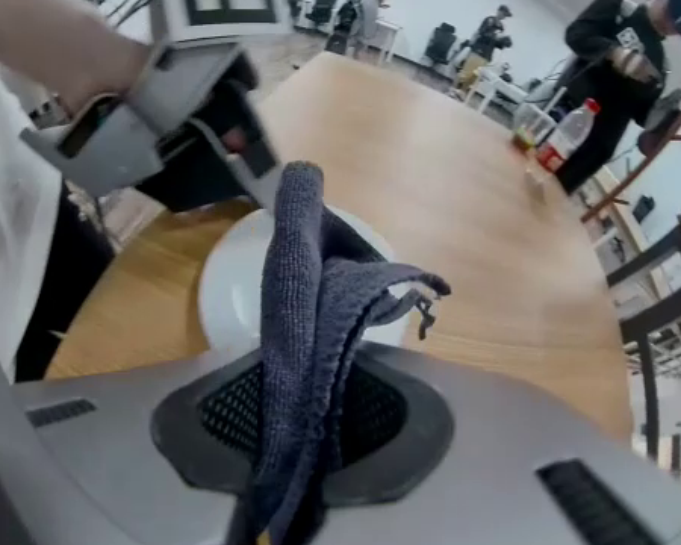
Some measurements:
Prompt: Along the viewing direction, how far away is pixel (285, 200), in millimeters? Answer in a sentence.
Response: Along the camera's viewing axis, pixel (285, 200) is 85 mm out.

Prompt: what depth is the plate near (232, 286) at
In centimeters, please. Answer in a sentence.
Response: From the viewpoint of this photo, the plate near (232, 286) is 14.8 cm away.

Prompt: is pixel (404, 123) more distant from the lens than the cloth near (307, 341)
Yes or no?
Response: Yes.

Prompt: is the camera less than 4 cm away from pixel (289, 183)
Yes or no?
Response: No.

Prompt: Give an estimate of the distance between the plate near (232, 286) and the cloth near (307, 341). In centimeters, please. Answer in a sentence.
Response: Between the plate near (232, 286) and the cloth near (307, 341), the distance is 9.2 cm.

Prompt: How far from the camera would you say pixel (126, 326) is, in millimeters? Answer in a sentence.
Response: The range from the camera to pixel (126, 326) is 117 mm.

